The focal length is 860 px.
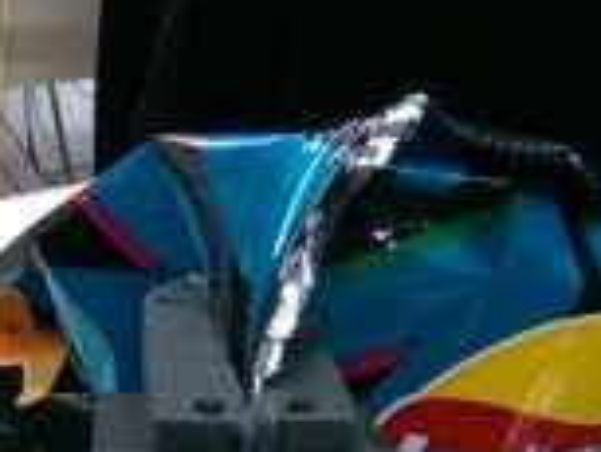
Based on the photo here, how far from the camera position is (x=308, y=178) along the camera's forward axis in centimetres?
10.7

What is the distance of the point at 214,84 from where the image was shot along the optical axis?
1.618 metres

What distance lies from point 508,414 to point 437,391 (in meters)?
0.011

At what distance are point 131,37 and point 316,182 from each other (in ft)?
4.828

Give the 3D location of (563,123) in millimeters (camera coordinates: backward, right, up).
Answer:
(-1308, 358, 140)

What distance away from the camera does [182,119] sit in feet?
5.283

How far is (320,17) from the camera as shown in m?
1.555

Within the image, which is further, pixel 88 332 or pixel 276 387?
pixel 88 332

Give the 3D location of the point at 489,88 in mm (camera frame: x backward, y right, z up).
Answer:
(-1367, 269, 201)

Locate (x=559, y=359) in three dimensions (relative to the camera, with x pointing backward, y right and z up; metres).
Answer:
(-0.130, 0.036, -0.019)

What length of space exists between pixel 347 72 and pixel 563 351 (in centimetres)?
143.1

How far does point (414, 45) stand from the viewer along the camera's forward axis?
1.432 meters

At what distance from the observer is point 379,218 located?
0.392 ft

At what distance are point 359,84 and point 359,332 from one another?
1419 mm

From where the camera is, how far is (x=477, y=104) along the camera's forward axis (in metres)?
1.385

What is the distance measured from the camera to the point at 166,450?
79mm

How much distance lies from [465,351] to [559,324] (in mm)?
13

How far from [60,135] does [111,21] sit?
0.494m

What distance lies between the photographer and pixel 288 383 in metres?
0.088
